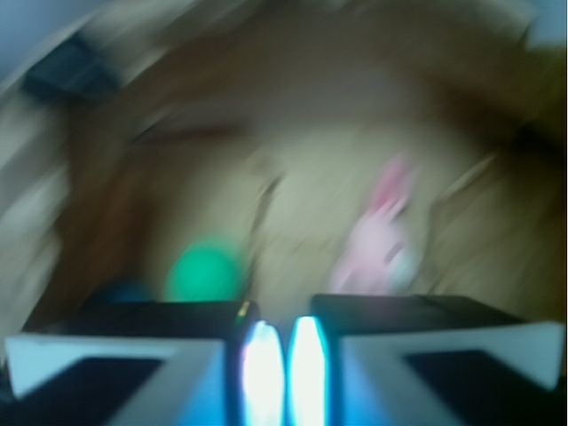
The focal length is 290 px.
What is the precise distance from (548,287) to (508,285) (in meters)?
0.02

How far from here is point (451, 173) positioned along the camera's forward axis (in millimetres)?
154

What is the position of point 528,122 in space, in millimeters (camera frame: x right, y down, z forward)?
(139, -51, 144)

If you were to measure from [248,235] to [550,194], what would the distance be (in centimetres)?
16.6

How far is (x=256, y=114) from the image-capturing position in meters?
0.18

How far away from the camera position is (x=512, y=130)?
0.488 ft

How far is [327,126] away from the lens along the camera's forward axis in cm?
16.9

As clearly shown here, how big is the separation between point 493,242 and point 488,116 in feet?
0.22

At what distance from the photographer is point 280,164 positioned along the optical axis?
0.567 ft

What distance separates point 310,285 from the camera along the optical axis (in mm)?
163

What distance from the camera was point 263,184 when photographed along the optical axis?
0.17m

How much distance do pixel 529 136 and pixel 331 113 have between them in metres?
0.11

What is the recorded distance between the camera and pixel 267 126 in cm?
17.6

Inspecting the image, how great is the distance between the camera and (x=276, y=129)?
17.5 centimetres

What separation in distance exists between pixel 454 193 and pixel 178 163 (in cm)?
16.0

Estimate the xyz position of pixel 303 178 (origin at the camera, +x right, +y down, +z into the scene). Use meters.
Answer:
(0.019, -0.022, 0.170)

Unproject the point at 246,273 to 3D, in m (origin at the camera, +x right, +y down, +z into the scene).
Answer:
(-0.014, 0.032, 0.169)

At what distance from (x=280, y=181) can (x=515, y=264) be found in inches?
5.26
